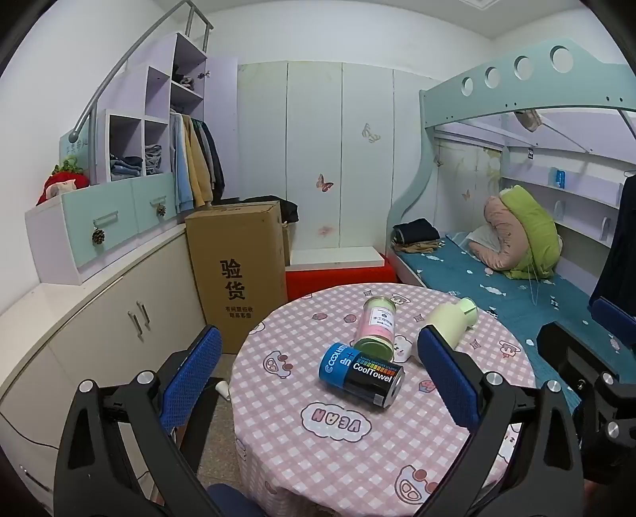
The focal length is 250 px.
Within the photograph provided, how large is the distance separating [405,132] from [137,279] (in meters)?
1.879

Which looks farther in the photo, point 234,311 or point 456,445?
point 234,311

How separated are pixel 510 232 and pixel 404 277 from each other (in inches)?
31.24

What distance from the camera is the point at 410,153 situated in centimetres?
165.2

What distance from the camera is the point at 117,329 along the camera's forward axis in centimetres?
55.5

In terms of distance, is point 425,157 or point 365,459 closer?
point 365,459

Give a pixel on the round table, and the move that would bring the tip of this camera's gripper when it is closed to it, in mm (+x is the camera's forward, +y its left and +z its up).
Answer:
(338, 457), offset (94, -25, -206)

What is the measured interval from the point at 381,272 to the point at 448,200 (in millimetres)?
912

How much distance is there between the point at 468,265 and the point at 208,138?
190.6 centimetres

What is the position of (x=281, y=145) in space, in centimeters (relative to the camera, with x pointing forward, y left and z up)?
(159.7, 25.7, 80.3)

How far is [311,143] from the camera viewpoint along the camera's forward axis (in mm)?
1606

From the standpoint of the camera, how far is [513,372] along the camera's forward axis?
0.298 m

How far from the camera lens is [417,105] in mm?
1506

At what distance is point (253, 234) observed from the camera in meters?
1.084

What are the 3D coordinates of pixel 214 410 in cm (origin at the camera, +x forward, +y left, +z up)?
(95.2, 50.5, -73.4)

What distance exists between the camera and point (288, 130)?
156.0 centimetres

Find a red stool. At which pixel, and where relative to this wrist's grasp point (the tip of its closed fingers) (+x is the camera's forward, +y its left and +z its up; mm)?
[338, 275], offset (1401, -128, -65)

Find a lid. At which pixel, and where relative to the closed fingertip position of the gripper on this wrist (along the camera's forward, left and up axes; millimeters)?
(469, 312), offset (287, -303, -72)

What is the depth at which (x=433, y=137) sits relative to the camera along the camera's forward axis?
157.9 centimetres

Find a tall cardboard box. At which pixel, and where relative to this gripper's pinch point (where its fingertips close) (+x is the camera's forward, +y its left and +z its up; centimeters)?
(239, 271), offset (101.9, 38.2, -2.3)

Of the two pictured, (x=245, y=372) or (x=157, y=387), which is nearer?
(x=157, y=387)

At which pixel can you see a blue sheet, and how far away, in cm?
[517,286], 109.4 cm
